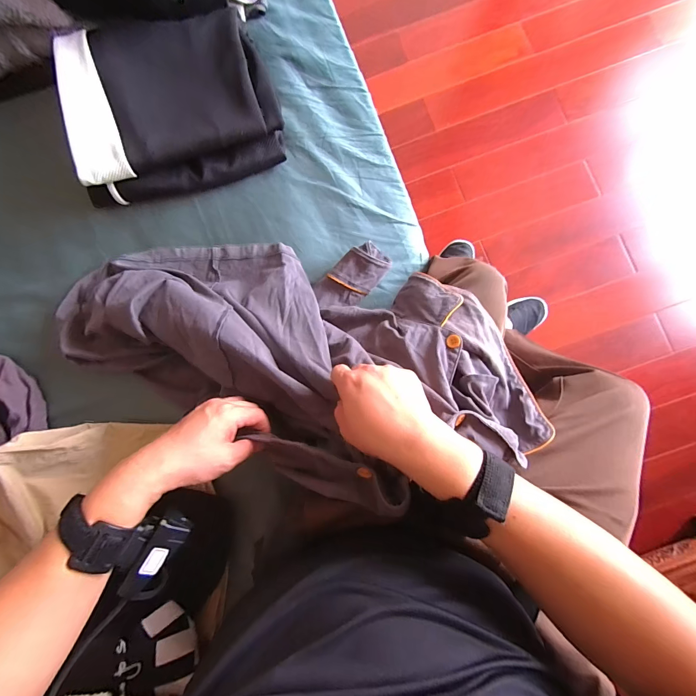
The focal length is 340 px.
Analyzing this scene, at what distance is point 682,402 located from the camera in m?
0.895

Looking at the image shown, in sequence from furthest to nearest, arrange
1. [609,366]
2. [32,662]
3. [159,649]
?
[609,366] > [159,649] > [32,662]

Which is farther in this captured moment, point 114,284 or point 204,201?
point 204,201

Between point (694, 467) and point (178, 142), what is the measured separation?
53.82 inches

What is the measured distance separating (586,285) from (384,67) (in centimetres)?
88.4

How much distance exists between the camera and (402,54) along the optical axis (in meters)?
1.038

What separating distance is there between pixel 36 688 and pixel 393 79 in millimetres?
1364

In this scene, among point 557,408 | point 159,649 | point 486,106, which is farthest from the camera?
point 486,106

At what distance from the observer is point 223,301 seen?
43.0cm

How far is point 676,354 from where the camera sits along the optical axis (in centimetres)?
92.5

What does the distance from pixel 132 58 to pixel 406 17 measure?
1.043 meters

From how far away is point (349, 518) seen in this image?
0.323 meters

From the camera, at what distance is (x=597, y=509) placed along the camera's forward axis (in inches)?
15.43

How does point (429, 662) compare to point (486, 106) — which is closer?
point (429, 662)

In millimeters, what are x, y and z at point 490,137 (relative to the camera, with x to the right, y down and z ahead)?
(421, -623, 990)

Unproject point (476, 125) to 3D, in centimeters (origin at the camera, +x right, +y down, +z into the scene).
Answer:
(38.4, -66.6, 100.1)

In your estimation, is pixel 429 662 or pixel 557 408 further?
pixel 557 408

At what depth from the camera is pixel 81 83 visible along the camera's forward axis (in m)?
0.435

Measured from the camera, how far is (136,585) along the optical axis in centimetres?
30.0

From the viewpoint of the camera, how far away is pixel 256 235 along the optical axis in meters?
0.499

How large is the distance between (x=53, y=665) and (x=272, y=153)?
1.922ft

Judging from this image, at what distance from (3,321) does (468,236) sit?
1.033 meters

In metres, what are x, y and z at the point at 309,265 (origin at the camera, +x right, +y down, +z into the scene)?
(-0.056, -0.121, 0.492)
